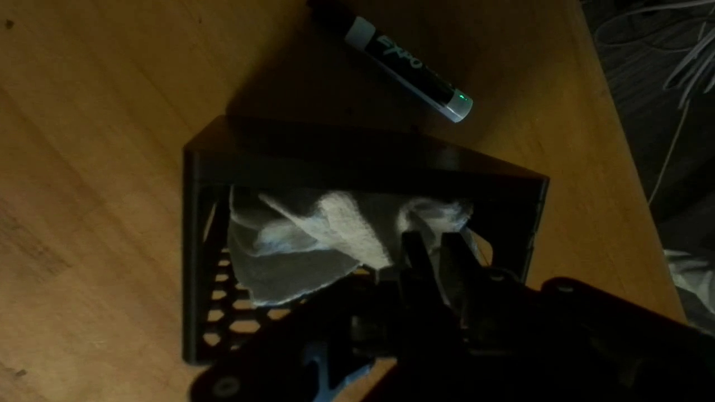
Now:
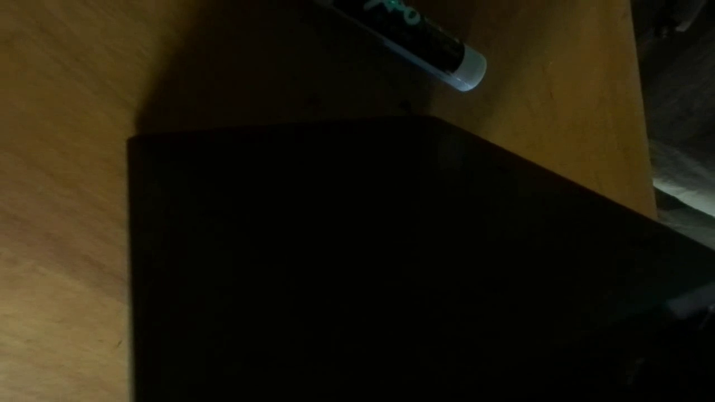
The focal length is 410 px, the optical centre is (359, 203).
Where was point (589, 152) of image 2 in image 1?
[583, 203]
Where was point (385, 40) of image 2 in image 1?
[397, 75]
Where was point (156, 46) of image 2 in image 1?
[260, 61]
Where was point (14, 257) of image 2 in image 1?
[153, 170]
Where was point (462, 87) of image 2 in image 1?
[454, 118]
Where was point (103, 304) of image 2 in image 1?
hidden
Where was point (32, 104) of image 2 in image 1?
[190, 82]
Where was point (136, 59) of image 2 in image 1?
[248, 67]
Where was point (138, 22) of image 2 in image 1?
[255, 47]
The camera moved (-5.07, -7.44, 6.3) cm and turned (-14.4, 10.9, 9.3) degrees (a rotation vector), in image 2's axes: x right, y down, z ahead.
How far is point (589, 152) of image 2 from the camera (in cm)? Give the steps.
Same point in image 1: (583, 203)
Lens distortion: small
With the camera's turn undone = (583, 203) rotated by (14.4, -10.9, -9.3) degrees = (486, 73)
Disparity in x = 486 - 589 = -103 px
Pixels from centre = 486 - 359 = 127 px
Depth = (focal length × move right - pixels from centre × move ahead) / disparity = (410 × (-5.07) - 127 × 6.3) / (-103) = (-2078.7 - 800.1) / (-103) = -2878.8 / (-103) = 27.9 cm
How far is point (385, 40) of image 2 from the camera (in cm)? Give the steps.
Same point in image 1: (397, 75)
Lens distortion: small
With the camera's turn undone = (397, 75) rotated by (14.4, -10.9, -9.3) degrees = (285, -50)
Disparity in x = 285 - 385 = -100 px
Pixels from centre = 285 - 359 = -74 px
Depth = (focal length × move right - pixels from centre × move ahead) / disparity = (410 × (-5.07) - (-74) × 6.3) / (-100) = (-2078.7 - (-466.2)) / (-100) = -1612.5 / (-100) = 16.1 cm
